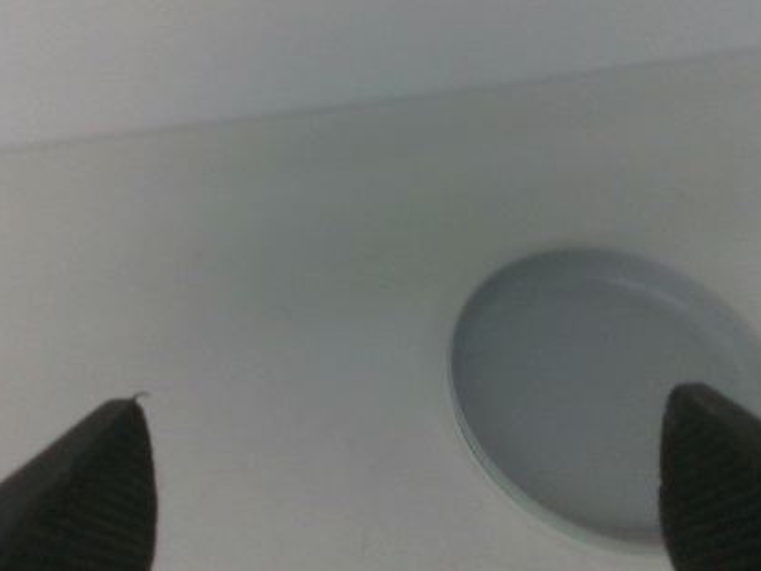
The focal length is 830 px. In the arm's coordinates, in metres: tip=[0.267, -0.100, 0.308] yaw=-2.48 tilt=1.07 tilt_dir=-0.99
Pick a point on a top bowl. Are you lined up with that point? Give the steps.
Top bowl: pixel (620, 391)
Going straight down, the gripper lands: below the image
Offset right in the image ≈ 0.175 m
Offset up in the image ≈ 0.188 m
Image right, in the arm's axes = (cos(yaw), sin(yaw)) = (cos(-2.48), sin(-2.48)) = (-0.789, -0.614)
Image up, in the arm's axes = (-sin(yaw), cos(yaw)) = (0.614, -0.789)
Move = offset right · image right + offset up · image up = 0.175 · (-0.789, -0.614) + 0.188 · (0.614, -0.789) = (-0.023, -0.256) m
Target = tip + move = (0.267, -0.100) + (-0.023, -0.256) = (0.244, -0.356) m
Distance to move = √((-0.023)² + (-0.256)²) = 0.257 m
Lined up (within 0.02 m)? 0.257 ≥ 0.02, so no
